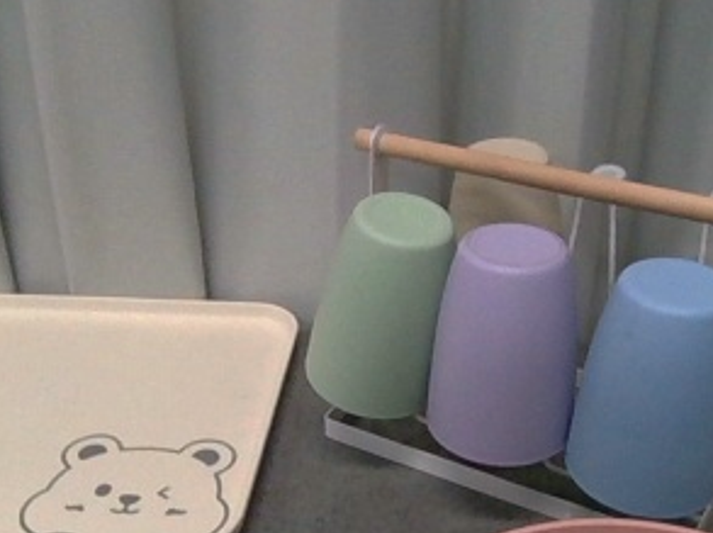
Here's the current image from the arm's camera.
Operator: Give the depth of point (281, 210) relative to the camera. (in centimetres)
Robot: 68.6 cm.
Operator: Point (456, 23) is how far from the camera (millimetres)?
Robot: 649 mm.
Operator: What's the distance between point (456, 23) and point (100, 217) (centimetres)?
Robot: 28.0 cm.
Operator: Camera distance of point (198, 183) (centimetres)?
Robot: 70.0 cm.
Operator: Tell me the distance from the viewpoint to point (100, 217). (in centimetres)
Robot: 69.5 cm.
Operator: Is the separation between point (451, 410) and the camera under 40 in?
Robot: Yes.
